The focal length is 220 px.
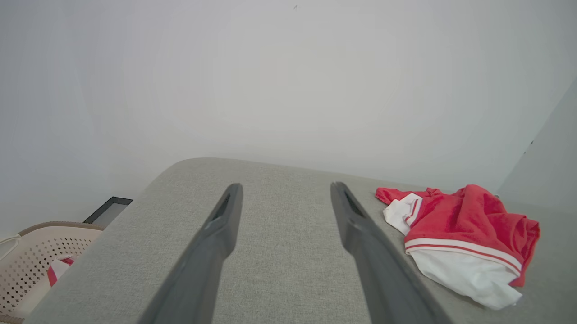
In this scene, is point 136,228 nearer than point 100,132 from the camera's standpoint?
Yes

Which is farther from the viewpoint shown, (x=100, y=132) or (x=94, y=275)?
(x=100, y=132)

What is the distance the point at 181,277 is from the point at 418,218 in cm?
39.9

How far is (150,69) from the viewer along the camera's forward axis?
579mm

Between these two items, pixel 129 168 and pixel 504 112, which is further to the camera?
pixel 129 168

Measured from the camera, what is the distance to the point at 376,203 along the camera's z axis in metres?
0.427

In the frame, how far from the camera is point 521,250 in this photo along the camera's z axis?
0.982 ft

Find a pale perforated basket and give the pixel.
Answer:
[27,261]

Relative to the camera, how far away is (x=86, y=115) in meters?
0.657

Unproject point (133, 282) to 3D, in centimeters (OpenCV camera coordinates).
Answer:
(-18.3, 15.2, 25.8)

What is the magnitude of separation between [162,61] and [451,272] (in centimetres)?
72.6

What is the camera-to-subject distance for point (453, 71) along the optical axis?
1.855ft

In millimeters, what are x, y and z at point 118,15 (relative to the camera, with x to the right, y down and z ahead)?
(-410, -344, 519)

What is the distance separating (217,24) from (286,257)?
1.743 ft

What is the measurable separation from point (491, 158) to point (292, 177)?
2.199 ft

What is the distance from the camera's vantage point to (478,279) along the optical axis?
26.5 cm

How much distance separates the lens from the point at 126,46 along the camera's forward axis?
0.553 meters

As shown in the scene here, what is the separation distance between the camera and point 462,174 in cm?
71.5
